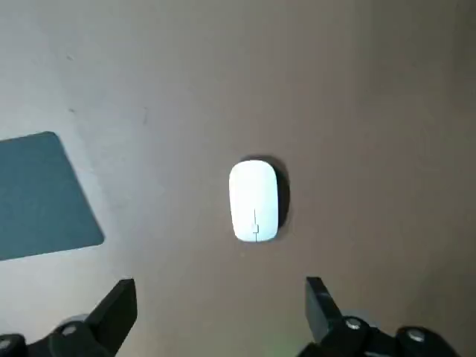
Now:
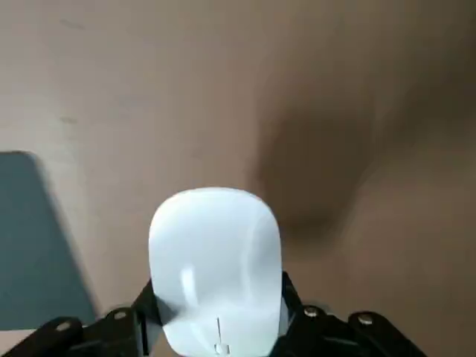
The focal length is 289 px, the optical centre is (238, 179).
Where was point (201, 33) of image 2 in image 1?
[133, 59]
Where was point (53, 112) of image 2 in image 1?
[67, 108]
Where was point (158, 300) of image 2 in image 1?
on the gripper
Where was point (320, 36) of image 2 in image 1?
[192, 51]
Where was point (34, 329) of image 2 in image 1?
[70, 243]
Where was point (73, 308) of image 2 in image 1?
[90, 226]
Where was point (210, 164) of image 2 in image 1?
[151, 126]
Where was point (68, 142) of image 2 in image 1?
[76, 123]
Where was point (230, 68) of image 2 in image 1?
[151, 73]
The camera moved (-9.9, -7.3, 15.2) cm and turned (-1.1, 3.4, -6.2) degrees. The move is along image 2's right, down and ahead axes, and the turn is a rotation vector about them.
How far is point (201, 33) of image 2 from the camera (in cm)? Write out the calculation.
In image 1: (133, 59)
Lens distortion: small
Without the rotation = (133, 59) rotated by (1.1, -3.4, 6.2) degrees = (127, 38)
Disparity in x = 127 - 201 = -74 px
Pixels from centre = 127 - 238 = -111 px
Depth = (focal length * move right - pixels from centre * move ahead) / disparity = (289 * (-9.9) - (-111) * 15.2) / (-74) = (-2861.1 - (-1687.2)) / (-74) = -1173.9 / (-74) = 15.9 cm
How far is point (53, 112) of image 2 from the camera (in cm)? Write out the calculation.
In image 1: (67, 108)
Lens distortion: small
Without the rotation = (67, 108) rotated by (1.1, -3.4, 6.2) degrees = (51, 79)
Disparity in y = 79 - 112 = -33 px
Pixels from centre = 79 - 179 = -100 px
Depth = (focal length * move down - pixels from centre * move ahead) / disparity = (289 * (-7.3) - (-100) * 15.2) / (-33) = (-2109.7 - (-1520)) / (-33) = -589.7 / (-33) = 17.9 cm
